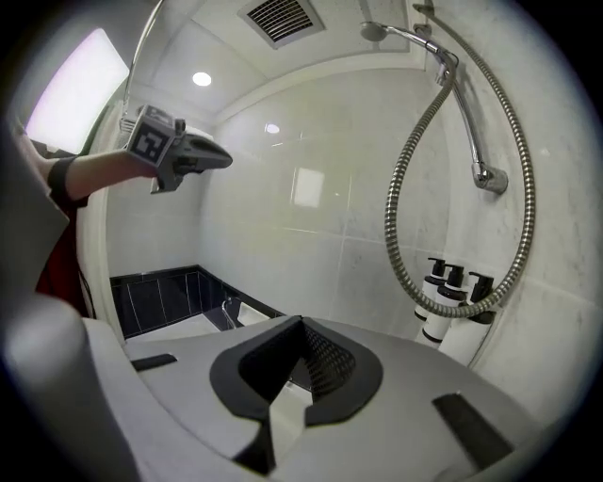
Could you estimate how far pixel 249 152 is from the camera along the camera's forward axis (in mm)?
696

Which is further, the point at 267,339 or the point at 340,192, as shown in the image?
the point at 340,192

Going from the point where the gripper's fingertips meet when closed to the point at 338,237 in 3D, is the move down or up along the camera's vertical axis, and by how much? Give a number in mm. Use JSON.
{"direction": "up", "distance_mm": 78}

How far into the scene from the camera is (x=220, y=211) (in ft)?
2.748

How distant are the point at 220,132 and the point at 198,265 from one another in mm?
1119

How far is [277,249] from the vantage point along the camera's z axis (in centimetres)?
62.9

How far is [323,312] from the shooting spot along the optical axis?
1.770 ft

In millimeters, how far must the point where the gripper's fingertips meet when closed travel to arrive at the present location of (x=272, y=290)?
593

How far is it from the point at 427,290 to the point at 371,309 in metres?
0.216

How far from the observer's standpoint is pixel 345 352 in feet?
0.207

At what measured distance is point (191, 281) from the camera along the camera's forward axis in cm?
102.6

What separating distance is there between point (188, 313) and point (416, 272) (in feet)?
5.334

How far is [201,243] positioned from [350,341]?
126.9cm

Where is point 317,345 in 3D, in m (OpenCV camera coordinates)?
(0.010, 0.067, 0.082)

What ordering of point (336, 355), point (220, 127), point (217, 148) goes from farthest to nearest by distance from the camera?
1. point (220, 127)
2. point (217, 148)
3. point (336, 355)

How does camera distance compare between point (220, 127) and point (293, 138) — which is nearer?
point (293, 138)

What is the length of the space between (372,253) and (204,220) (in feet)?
3.701

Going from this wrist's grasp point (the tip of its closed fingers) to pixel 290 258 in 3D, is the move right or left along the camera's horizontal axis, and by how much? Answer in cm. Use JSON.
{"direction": "left", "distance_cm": 4.5}

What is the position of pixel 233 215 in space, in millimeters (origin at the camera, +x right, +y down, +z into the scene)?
(-408, -173, 773)

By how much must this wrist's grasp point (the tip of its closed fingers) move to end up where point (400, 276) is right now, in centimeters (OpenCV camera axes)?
(12.7, -1.4, 4.7)

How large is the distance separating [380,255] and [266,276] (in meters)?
0.508

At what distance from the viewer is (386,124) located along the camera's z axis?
0.378 meters

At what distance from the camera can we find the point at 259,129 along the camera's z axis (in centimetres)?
65.5

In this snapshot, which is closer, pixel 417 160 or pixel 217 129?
pixel 417 160

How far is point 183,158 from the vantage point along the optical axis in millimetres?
175

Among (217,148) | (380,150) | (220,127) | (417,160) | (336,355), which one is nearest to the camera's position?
(336,355)

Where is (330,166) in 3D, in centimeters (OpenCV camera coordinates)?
(10.3, -29.8, 49.3)
